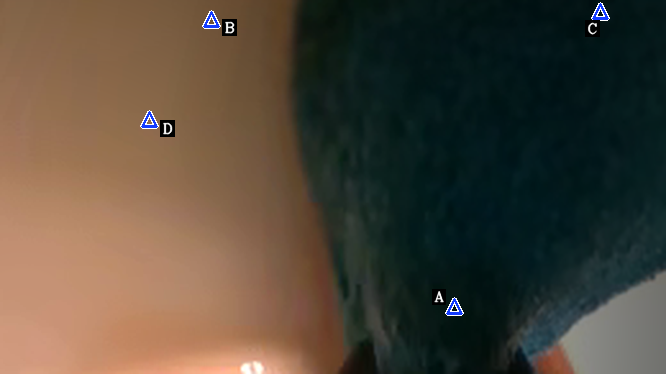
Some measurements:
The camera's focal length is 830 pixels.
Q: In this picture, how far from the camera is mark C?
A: 8.2 cm
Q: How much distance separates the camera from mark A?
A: 8.2 cm
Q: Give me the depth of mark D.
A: 9.9 cm
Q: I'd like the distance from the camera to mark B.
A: 9.7 cm
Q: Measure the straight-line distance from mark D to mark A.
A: 4.2 cm
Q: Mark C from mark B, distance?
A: 4.4 cm
